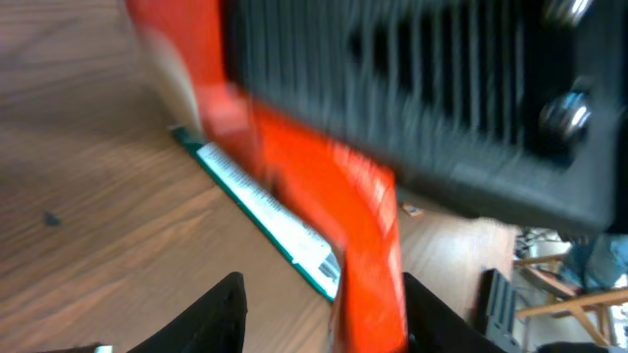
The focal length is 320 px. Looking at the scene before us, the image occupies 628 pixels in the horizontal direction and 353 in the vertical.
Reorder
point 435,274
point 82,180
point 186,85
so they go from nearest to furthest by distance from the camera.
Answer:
1. point 186,85
2. point 82,180
3. point 435,274

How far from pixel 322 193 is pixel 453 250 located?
1.886ft

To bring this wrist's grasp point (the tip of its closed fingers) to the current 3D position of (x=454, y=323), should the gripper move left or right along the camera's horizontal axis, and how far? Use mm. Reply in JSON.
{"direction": "right", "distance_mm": 29}

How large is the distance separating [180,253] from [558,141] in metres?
0.329

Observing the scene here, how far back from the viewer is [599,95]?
0.208 ft

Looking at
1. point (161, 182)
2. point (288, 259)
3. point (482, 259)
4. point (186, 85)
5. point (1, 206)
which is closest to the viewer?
point (186, 85)

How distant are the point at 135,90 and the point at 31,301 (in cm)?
24.2

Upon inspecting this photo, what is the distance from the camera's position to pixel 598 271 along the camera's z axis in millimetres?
1417

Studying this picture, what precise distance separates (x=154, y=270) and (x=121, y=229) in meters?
0.050

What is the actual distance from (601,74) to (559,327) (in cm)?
243.5

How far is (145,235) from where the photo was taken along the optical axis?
0.313 meters

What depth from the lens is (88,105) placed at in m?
0.343

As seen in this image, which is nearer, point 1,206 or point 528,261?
point 1,206

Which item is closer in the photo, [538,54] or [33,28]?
[538,54]

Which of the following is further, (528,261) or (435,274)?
(528,261)

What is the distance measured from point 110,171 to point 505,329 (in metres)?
0.588

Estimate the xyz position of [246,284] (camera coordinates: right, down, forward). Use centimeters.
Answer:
(-7.4, 11.6, 34.1)

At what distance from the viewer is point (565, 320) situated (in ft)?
6.300

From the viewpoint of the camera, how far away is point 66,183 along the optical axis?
0.976 feet

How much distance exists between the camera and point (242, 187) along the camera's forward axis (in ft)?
1.253

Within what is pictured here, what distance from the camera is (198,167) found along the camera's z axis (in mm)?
376

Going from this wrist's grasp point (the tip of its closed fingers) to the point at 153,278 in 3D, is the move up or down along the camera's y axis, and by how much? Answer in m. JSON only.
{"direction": "down", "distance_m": 0.062}

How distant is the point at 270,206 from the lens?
389 millimetres

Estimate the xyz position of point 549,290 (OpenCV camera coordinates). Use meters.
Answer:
(1.281, 0.625, 1.735)

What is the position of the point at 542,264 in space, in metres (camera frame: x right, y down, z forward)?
(1.273, 0.491, 1.779)

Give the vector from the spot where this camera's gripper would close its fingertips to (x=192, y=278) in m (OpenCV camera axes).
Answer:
(-0.122, 0.068, 0.221)

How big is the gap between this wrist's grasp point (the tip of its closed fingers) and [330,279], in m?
0.298
